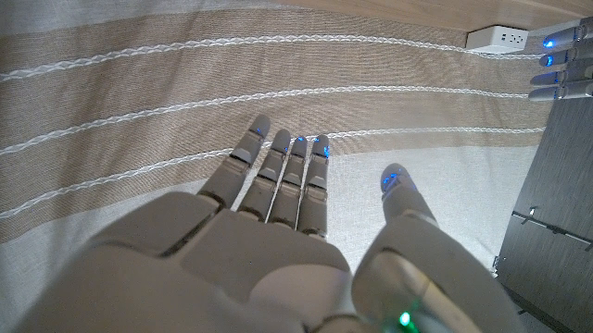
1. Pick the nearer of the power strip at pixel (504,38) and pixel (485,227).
power strip at pixel (504,38)
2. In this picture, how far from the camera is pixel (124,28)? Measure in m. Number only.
0.389
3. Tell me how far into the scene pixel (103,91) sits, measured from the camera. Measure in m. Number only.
0.407
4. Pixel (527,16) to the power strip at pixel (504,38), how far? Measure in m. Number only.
0.073
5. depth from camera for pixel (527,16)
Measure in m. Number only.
0.486
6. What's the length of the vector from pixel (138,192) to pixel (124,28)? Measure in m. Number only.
0.304
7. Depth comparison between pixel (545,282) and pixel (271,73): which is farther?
pixel (545,282)
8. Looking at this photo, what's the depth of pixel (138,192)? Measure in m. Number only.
0.466
